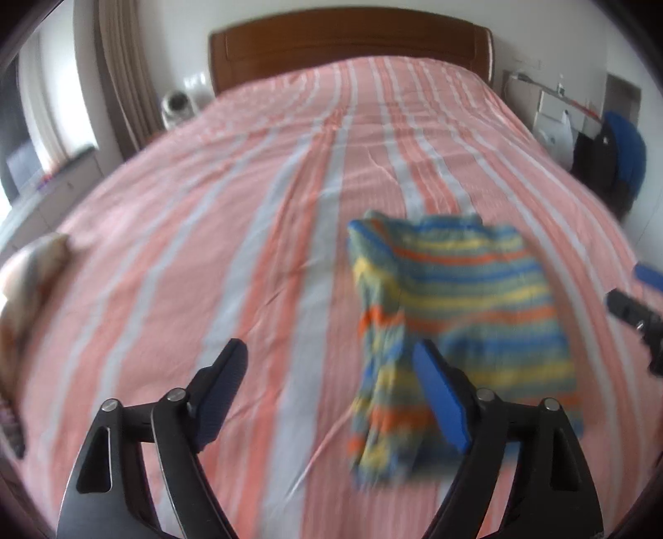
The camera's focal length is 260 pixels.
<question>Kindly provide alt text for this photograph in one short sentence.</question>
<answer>A robotic gripper faces a striped cloth lying on a bed.</answer>
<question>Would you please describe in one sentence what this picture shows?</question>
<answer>The picture shows a bedroom viewed from behind a dark gripper, with a folded multicoloured striped cloth resting on a large bed.</answer>
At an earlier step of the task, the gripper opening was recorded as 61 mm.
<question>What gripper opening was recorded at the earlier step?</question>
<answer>61 mm</answer>
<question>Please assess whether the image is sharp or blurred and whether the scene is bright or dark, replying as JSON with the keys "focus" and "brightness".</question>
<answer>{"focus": "blurred", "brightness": "bright"}</answer>
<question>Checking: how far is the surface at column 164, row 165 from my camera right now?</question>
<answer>Approximately 52.3 cm.</answer>
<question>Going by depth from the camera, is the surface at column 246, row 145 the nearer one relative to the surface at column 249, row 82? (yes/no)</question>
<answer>Yes.</answer>
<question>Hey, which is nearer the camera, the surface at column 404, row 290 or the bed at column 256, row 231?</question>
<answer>The surface at column 404, row 290.</answer>
